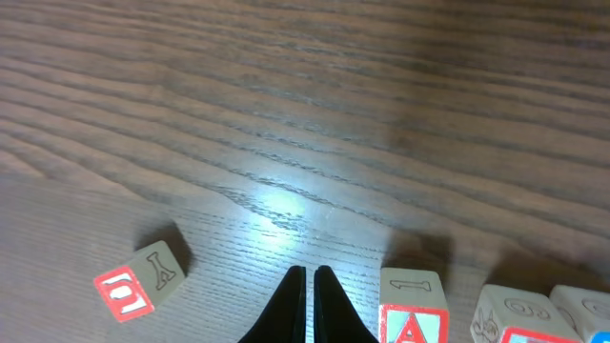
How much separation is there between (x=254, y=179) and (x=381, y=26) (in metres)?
0.10

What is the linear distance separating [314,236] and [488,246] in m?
0.09

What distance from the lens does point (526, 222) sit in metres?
0.14

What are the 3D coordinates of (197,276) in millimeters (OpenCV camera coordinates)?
(-69, 67, 196)

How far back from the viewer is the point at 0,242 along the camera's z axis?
0.23 meters

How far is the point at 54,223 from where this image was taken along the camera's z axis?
0.21m

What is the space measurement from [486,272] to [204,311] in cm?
16.9

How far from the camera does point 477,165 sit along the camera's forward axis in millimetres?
141

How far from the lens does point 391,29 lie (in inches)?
5.32

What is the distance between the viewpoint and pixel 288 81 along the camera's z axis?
0.15m

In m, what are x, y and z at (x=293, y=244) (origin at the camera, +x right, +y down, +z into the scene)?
(-0.008, 0.041, 0.174)

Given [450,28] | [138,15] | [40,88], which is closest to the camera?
[450,28]

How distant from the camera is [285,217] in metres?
0.17

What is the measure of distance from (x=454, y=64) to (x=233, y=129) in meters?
0.11

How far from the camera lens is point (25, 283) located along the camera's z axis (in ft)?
0.78

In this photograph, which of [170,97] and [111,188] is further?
[111,188]

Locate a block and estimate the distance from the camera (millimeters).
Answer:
(413, 306), 135 millimeters

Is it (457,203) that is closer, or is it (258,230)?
(457,203)
